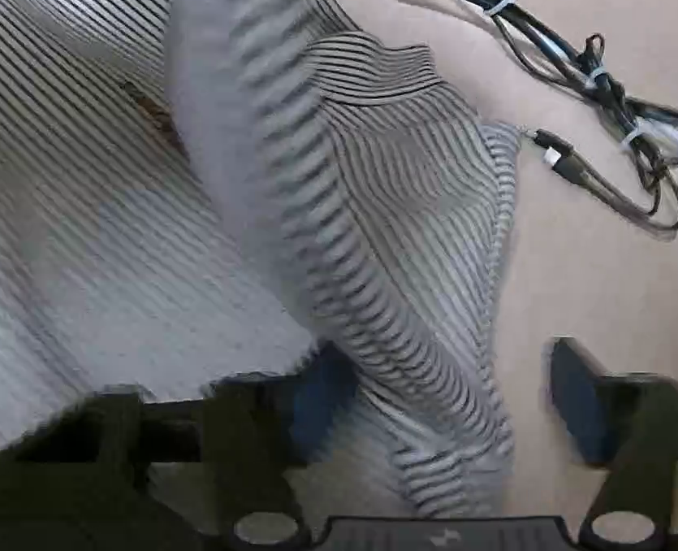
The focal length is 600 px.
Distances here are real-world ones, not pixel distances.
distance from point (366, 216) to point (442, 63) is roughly 18 centimeters
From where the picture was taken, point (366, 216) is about 16 centimeters away.
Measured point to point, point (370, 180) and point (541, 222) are 12 centimeters apart.
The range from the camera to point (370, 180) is 17 centimeters.
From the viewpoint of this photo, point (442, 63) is 31 centimeters away.
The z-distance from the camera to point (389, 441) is 14 centimeters.
